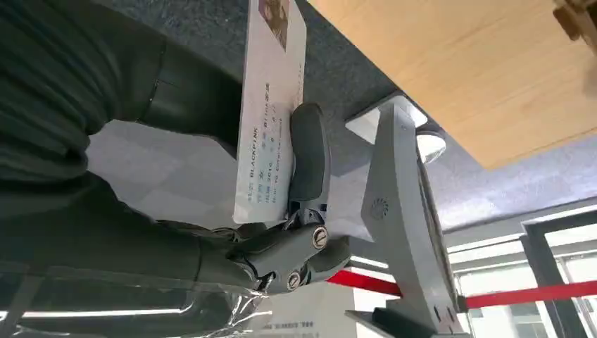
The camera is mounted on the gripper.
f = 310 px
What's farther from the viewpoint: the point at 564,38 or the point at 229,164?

The point at 229,164

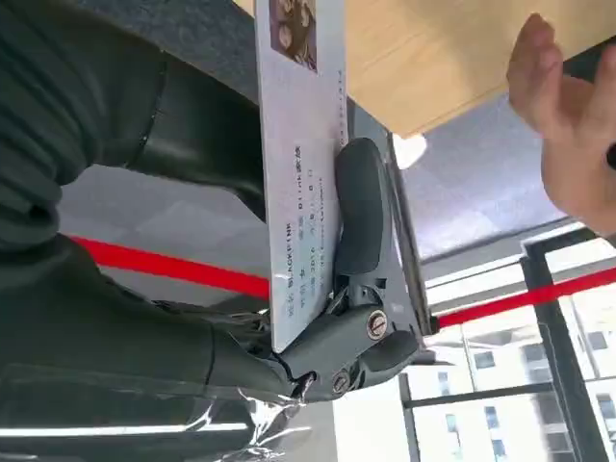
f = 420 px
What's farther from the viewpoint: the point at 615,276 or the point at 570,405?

The point at 570,405

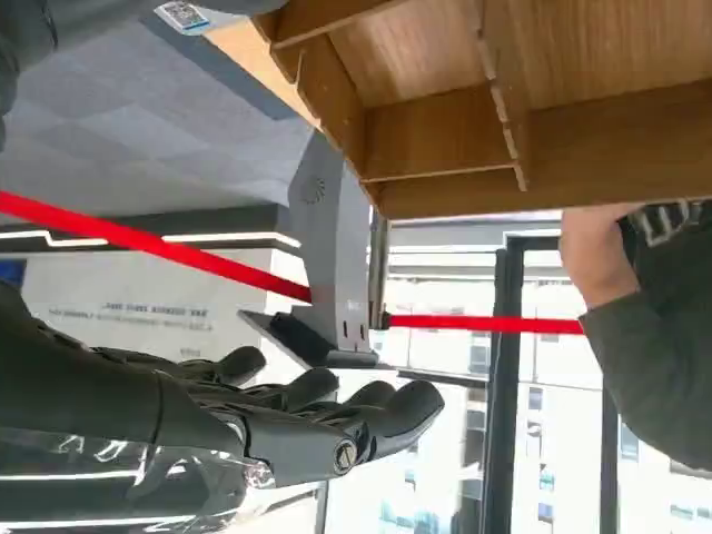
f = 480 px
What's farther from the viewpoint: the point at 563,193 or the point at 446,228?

The point at 446,228

